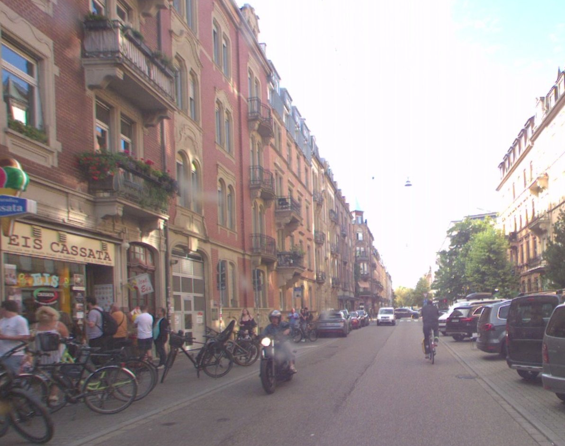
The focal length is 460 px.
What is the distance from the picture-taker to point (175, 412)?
734 cm

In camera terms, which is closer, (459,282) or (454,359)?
(454,359)

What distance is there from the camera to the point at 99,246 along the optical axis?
13.8 metres

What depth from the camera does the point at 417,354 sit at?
563 inches

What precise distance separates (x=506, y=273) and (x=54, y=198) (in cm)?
3770

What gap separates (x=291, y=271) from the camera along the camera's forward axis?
95.9 ft

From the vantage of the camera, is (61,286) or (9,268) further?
(61,286)

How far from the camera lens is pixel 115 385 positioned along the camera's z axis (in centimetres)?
765

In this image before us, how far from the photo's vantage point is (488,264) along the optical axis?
131 feet

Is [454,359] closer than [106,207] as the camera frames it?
Yes

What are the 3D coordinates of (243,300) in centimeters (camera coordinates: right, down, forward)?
(-177, 380, 2350)

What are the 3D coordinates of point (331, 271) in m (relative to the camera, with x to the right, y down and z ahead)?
(5.22, 5.01, 48.47)

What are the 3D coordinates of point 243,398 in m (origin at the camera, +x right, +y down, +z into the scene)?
(-0.67, 3.06, 8.14)

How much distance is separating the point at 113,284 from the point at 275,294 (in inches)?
592

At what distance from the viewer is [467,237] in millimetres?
52650

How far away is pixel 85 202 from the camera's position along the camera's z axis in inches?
536

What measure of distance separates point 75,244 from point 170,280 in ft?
15.0

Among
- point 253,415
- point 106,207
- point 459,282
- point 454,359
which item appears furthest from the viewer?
point 459,282

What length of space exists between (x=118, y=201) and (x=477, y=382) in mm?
10268

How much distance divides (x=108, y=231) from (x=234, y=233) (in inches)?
366

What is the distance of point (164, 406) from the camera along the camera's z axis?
797 cm

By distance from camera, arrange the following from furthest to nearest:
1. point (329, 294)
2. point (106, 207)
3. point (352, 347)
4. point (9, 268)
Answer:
point (329, 294) → point (352, 347) → point (106, 207) → point (9, 268)

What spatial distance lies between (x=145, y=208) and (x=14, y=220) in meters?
4.54
